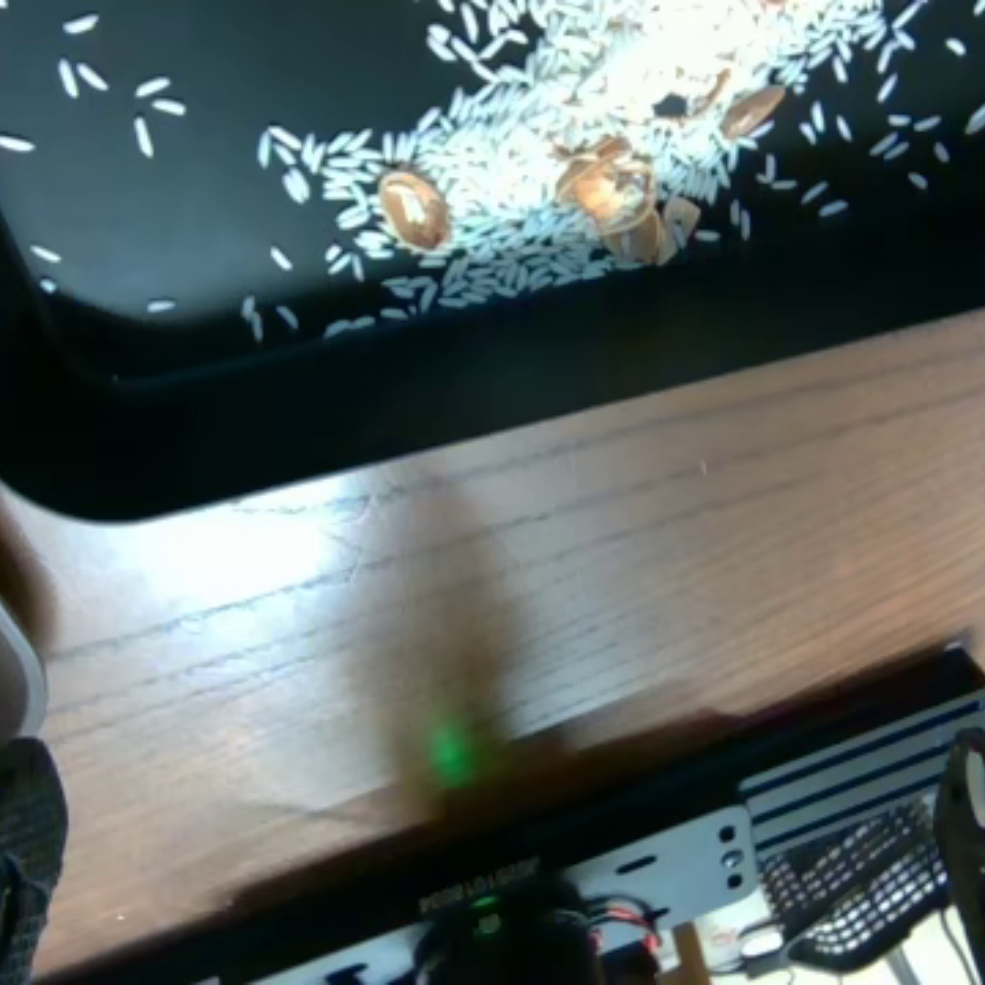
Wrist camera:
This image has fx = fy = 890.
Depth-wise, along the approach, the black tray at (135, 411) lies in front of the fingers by 11.7 cm.
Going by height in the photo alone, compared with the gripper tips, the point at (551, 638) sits higher.
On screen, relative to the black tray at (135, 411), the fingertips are lower.
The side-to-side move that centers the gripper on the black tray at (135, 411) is 7.9 cm left.
